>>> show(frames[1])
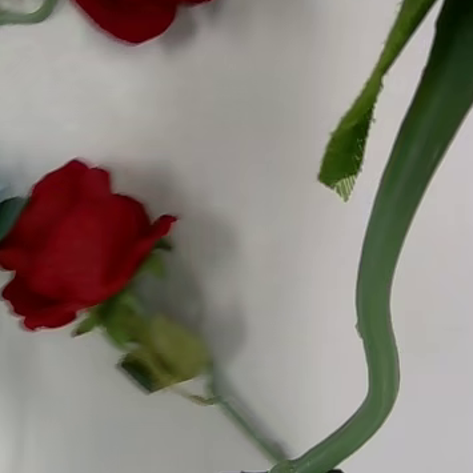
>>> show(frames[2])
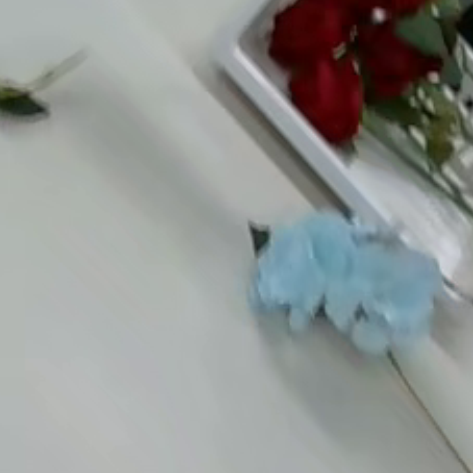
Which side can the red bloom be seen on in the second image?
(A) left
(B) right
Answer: (B) right
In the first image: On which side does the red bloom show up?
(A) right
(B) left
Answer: (B) left
